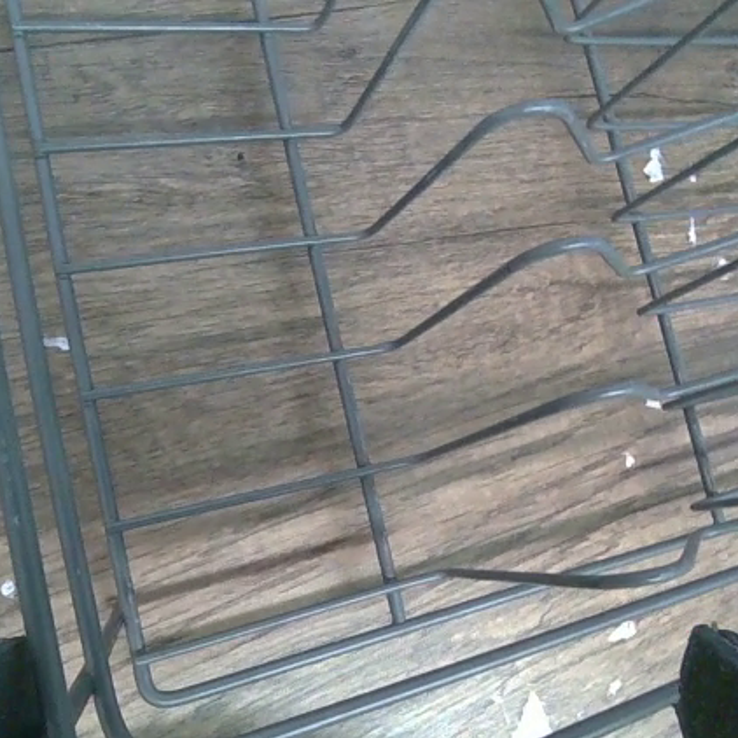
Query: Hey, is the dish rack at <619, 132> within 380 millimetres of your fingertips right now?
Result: yes
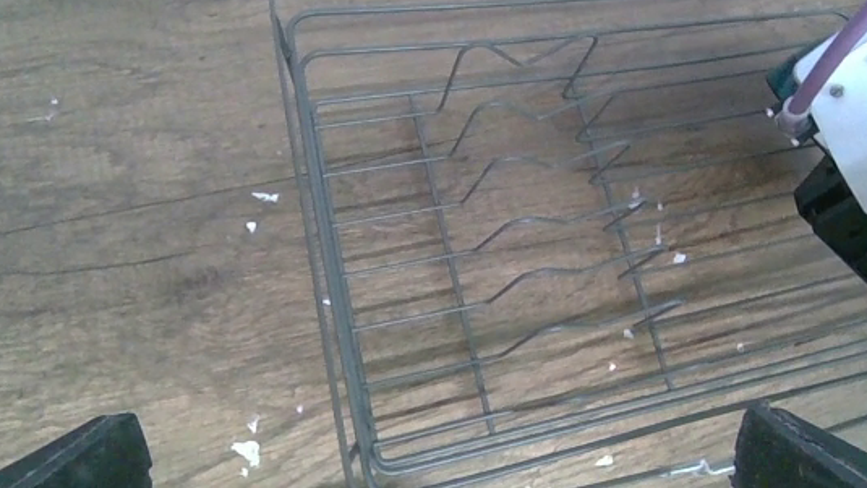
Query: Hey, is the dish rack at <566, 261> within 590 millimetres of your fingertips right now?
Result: yes
